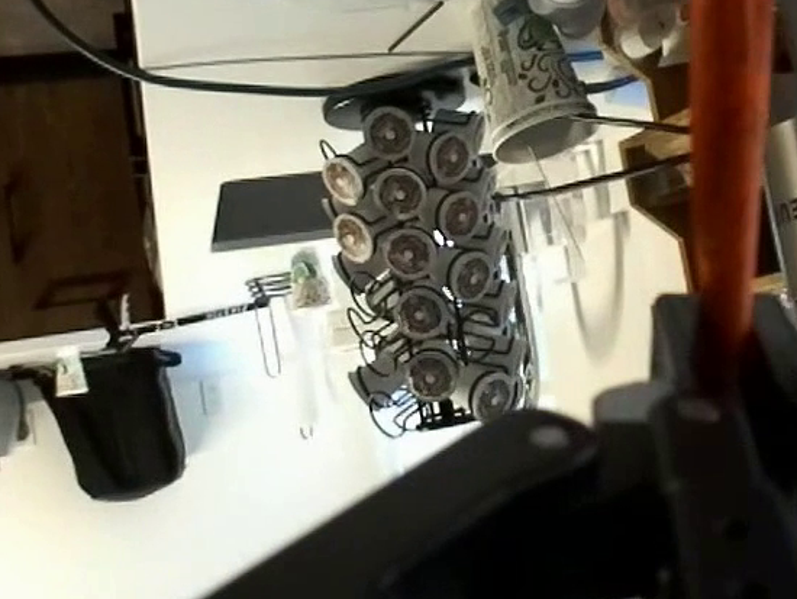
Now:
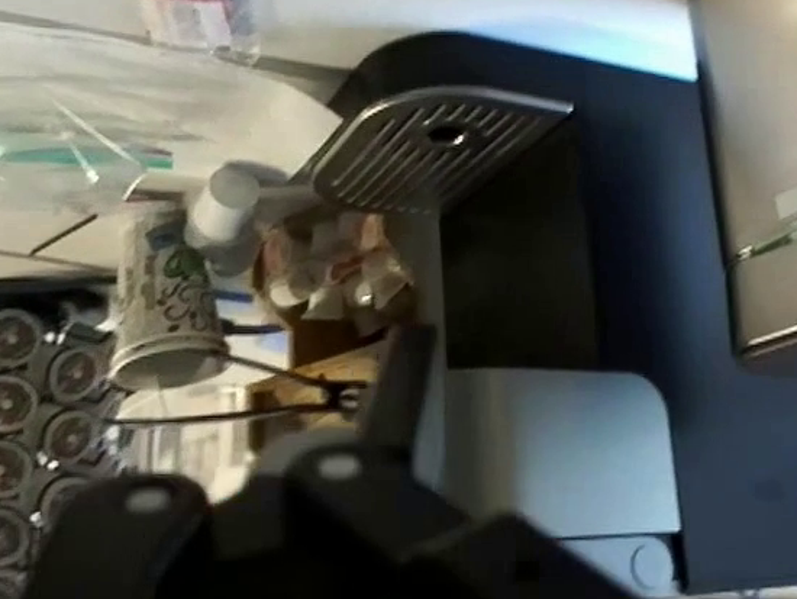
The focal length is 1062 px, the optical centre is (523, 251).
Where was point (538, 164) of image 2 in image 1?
out of view
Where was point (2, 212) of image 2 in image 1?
[359, 16]
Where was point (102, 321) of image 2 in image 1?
[461, 103]
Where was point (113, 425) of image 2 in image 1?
[499, 200]
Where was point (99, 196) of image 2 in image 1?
out of view
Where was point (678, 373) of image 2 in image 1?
out of view
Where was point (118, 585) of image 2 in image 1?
on the gripper
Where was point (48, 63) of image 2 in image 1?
out of view
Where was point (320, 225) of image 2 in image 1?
out of view
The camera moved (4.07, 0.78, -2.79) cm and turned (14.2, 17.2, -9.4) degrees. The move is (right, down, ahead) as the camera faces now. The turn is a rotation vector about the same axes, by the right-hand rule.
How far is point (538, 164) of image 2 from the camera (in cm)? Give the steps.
Same point in image 1: out of view, so can't triangulate
Depth ≈ 68.3 cm
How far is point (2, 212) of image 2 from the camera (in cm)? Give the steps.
Same point in image 1: (359, 16)
Lens distortion: small
Without the rotation = (359, 16) rotated by (-14.2, -17.2, 9.4) degrees = (38, 222)
Shift in x = 38 − 2 = 36 px
Pixels from centre = 38 − 523 = -485 px
Depth = (focal length × move right − pixels from centre × move ahead) ÷ shift = (1062 × 4.07 − (-485) × (-2.79)) ÷ 36 = (4322.34 − 1353.15) ÷ 36 = 2969.19 ÷ 36 = 82.5 cm
